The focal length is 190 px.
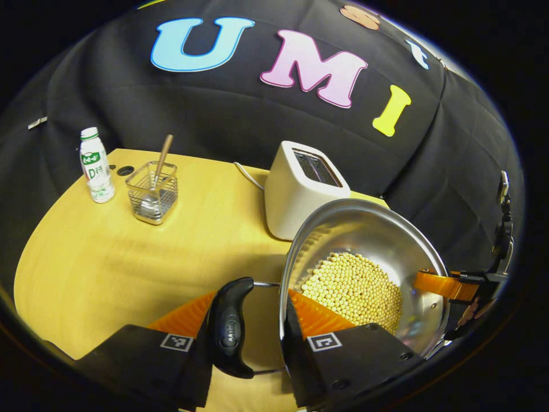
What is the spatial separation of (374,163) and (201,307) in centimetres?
90.1

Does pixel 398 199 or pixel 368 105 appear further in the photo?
pixel 398 199

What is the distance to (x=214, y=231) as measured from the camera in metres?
0.36

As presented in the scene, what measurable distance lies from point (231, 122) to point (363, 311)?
2.208 ft

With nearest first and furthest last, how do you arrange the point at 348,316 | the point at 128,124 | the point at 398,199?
the point at 348,316
the point at 128,124
the point at 398,199

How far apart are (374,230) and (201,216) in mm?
334

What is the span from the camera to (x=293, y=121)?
23.59 inches

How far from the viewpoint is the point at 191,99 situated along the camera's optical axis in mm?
481

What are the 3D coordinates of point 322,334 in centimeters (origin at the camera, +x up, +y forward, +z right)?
(-7.1, 6.8, 2.7)

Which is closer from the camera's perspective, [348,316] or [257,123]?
[348,316]

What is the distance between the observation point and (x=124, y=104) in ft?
1.27

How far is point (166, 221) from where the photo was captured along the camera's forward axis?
32.9cm

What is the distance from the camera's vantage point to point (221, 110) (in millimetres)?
532

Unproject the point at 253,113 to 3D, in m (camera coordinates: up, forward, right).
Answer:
(0.366, 0.561, -0.064)

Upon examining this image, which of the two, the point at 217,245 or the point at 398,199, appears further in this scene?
the point at 398,199

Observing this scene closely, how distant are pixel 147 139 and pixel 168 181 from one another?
1.353 ft

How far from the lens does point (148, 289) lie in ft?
0.69

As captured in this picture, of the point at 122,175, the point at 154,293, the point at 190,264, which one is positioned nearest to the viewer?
the point at 154,293

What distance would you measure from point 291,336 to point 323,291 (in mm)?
126

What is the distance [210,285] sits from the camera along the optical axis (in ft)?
0.86

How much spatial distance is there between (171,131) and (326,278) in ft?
2.25

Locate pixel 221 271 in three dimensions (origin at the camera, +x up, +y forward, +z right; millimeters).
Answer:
(-130, 290, -91)

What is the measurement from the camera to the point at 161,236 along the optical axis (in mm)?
298
